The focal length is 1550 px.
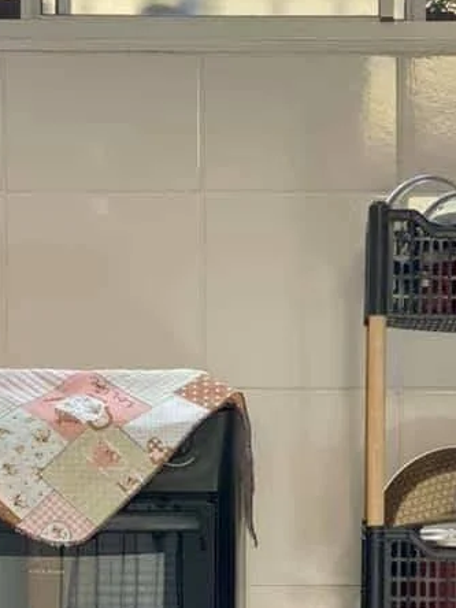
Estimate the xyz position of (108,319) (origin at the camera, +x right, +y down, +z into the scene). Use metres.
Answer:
(-0.19, 0.03, 2.48)

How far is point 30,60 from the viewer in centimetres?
253

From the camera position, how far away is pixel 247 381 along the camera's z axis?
2459mm

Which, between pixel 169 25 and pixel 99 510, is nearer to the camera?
pixel 99 510

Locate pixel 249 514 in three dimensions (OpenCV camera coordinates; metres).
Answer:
(0.03, 0.32, 2.31)

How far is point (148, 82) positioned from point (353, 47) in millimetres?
333

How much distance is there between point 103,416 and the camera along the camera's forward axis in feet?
6.22

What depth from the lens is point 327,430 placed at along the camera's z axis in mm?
2448

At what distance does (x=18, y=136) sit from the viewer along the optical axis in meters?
2.52

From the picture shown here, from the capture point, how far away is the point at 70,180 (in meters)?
2.51

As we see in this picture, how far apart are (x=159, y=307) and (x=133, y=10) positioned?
1.70 feet

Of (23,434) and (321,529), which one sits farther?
(321,529)

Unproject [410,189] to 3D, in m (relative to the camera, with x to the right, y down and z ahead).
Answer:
(0.29, -0.18, 2.43)

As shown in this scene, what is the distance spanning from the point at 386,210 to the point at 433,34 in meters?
0.57

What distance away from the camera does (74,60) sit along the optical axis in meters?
2.53

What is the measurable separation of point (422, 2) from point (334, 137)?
29 cm

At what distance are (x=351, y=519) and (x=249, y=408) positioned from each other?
0.78ft

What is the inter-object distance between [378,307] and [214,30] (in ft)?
2.29

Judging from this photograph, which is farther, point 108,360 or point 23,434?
point 108,360

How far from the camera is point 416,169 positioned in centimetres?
248

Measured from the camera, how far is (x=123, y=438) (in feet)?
6.15
